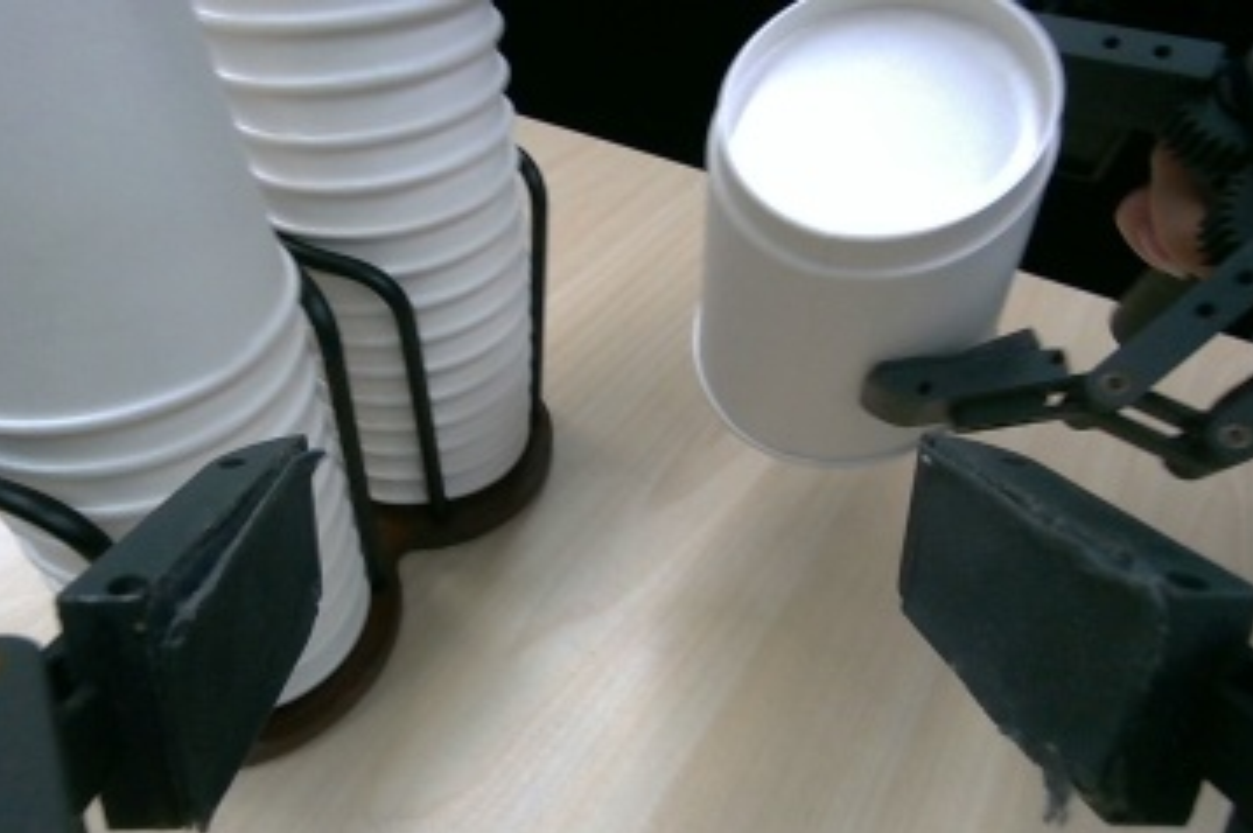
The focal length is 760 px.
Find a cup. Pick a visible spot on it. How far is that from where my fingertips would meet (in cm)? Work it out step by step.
Where the fingertips would meet: at (618, 470), depth ≈ 11.4 cm
Cup: at (890, 96), depth ≈ 14.3 cm
Forward = object depth − fingertip depth = 14.3 − 11.4 = 2.9 cm
Right of the fingertips ≈ 5.4 cm
Down from the fingertips ≈ -6.9 cm
Straight-line distance = √(forward² + right² + down²) = √(2.9² + 5.4² + (-6.9)²) = 9.2 cm
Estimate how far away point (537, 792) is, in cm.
23.6
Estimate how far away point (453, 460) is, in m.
0.283
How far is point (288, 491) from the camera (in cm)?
9.0
